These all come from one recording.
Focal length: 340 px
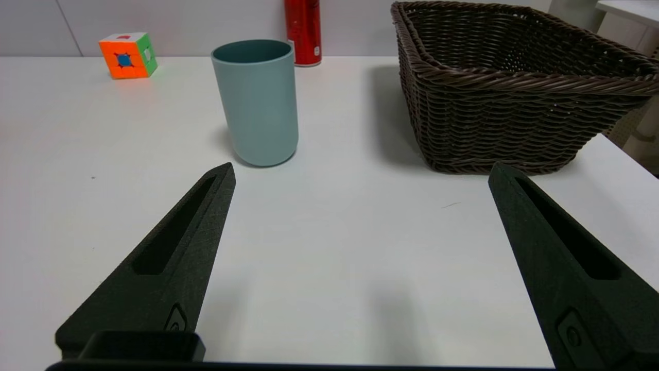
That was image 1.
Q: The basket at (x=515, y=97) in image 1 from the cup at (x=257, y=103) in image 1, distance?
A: Roughly 20.6 cm.
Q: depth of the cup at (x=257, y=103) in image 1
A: Looks like 28.7 cm.
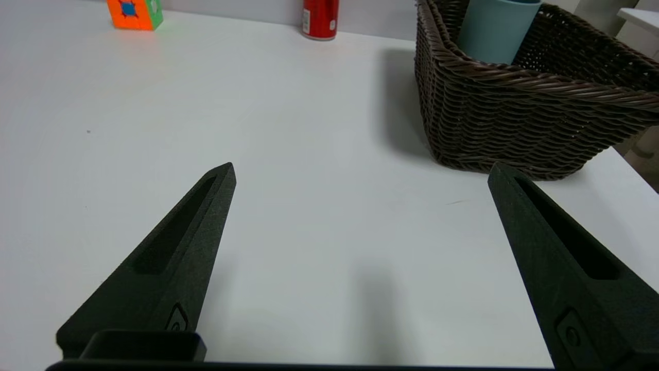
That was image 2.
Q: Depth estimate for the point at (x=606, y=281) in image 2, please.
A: Estimated at 7.6 cm.
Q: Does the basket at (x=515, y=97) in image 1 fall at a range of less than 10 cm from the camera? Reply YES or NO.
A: NO
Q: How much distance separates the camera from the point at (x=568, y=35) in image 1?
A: Maybe 36.6 cm.
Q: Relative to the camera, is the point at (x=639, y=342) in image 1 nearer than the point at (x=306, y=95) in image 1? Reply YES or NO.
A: YES
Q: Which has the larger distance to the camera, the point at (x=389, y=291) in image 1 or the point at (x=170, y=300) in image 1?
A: The point at (x=389, y=291) in image 1 sits farther back.
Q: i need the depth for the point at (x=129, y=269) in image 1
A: The camera is 7.8 cm from the point at (x=129, y=269) in image 1.
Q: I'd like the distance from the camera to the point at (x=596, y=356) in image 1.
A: Looks like 7.1 cm.
